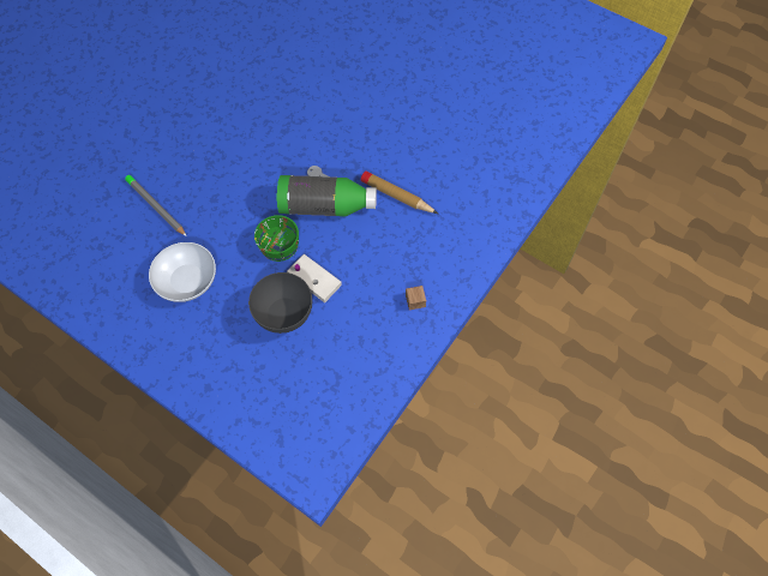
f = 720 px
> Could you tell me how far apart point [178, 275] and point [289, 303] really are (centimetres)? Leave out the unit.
16.4
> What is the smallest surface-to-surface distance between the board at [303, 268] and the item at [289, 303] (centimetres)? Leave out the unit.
1.4
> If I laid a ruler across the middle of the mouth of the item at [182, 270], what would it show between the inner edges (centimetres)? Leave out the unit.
8.7
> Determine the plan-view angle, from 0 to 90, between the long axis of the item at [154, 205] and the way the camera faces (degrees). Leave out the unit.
43
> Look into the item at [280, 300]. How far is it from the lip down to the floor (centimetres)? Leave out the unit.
4.1
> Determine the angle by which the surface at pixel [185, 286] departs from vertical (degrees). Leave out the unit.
89
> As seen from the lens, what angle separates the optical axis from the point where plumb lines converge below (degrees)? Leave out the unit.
26
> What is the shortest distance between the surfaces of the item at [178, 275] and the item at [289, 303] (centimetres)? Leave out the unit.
6.5
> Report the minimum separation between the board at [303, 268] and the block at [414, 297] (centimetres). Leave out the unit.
8.9
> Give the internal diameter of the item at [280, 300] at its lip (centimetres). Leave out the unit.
8.0
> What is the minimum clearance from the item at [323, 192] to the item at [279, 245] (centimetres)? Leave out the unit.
0.9
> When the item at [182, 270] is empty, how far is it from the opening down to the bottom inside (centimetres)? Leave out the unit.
2.3
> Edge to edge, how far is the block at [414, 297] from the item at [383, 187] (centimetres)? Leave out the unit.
12.3
